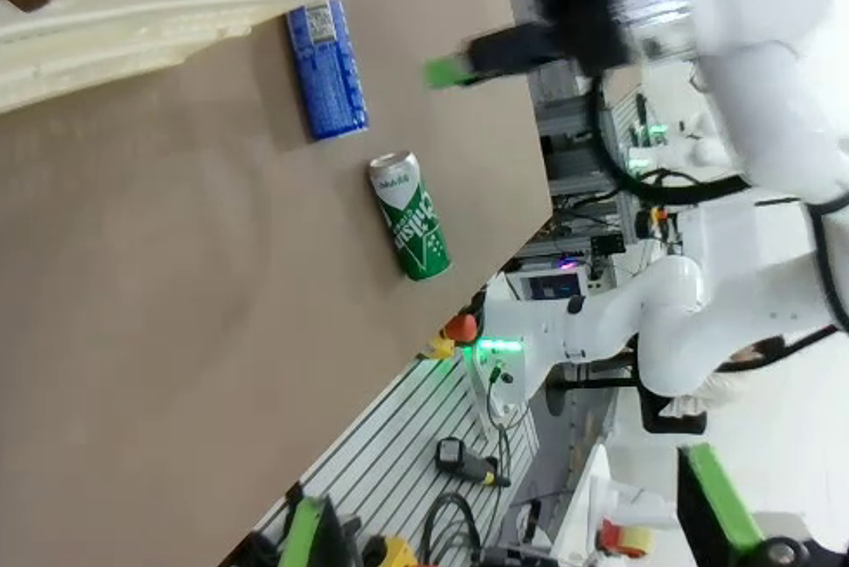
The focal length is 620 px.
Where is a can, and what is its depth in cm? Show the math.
Pixel: (411, 217)
Opposite edges: (388, 155), (432, 276)
Size in pixels = √((432 - 388)² + (276 - 155)²) = 129 px
Real size ≈ 14.0 cm
Distance = focal length · real size / size in pixels = 620 · 14.0 / 129 = 67.3 cm
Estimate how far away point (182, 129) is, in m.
0.401
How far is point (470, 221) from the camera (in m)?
0.857
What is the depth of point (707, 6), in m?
0.398
